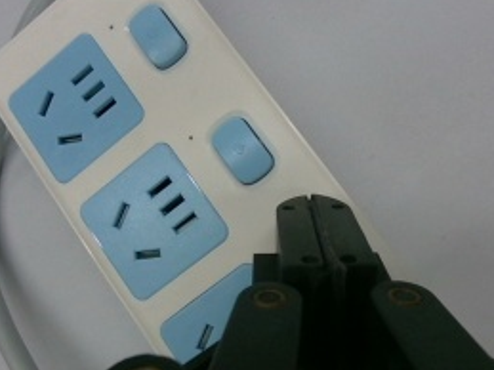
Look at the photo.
the blue switch at (163,44) distance to camera:
5 inches.
